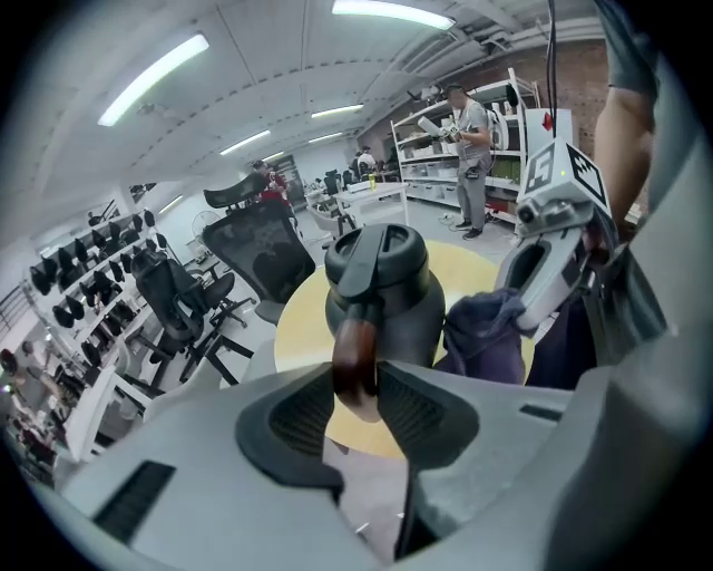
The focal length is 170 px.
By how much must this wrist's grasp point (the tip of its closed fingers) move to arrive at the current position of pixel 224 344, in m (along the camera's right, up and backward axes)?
(-0.567, -0.216, -0.481)

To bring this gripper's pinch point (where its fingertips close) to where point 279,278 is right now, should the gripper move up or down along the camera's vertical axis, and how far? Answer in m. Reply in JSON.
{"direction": "up", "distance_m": 0.072}

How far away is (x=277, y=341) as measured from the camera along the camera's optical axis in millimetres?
356

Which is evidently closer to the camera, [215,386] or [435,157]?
[215,386]

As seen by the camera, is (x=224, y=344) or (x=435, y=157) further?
(x=435, y=157)

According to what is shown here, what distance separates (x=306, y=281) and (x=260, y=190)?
0.688 m

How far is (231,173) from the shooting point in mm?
4103

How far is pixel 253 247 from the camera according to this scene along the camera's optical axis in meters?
0.834

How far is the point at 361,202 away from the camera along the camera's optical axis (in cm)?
141.9

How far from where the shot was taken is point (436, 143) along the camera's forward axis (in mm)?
2279

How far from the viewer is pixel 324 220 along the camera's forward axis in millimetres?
1599

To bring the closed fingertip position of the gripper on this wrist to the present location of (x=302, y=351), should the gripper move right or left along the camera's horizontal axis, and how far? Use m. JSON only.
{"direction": "left", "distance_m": 0.117}

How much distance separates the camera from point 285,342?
35.0 centimetres

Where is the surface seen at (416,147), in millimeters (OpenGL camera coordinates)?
(1375, 2999, -3056)

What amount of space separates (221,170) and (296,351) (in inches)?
255.36

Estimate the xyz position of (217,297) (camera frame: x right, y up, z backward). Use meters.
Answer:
(-1.405, -0.163, -1.443)

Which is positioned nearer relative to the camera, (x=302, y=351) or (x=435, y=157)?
(x=302, y=351)

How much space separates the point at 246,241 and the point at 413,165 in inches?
148.95

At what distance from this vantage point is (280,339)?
0.360 m

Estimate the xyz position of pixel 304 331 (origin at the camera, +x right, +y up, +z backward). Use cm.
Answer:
(-11.4, -11.6, -36.7)

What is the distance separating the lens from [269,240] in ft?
2.995

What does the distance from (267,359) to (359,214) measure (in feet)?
4.425

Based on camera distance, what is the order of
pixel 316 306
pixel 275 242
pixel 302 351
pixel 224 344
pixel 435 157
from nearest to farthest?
pixel 302 351, pixel 316 306, pixel 224 344, pixel 275 242, pixel 435 157

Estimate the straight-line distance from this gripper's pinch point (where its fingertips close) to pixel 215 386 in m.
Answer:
0.741

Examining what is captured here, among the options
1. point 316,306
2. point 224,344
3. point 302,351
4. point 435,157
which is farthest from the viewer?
point 435,157

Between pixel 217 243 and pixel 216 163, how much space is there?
580.5 centimetres

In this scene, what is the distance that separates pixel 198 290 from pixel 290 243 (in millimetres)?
1180
